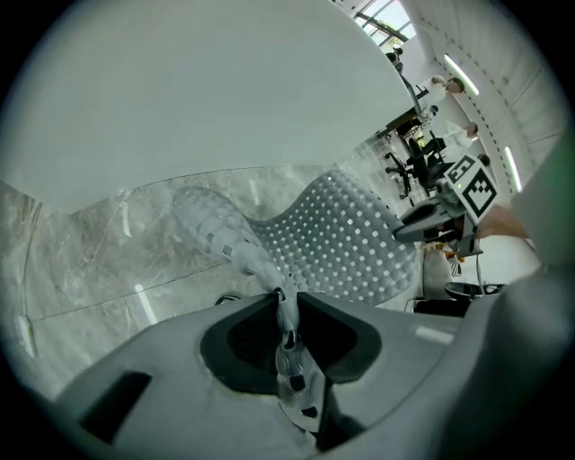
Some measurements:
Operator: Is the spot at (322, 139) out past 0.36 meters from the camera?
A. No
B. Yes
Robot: B
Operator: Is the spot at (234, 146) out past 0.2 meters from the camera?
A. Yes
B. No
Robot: A
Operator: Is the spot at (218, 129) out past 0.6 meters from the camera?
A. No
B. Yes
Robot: A
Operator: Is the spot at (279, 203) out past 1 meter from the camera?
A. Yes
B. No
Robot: B
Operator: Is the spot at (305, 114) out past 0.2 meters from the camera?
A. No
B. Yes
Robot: B
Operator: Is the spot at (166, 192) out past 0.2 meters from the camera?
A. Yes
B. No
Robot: A
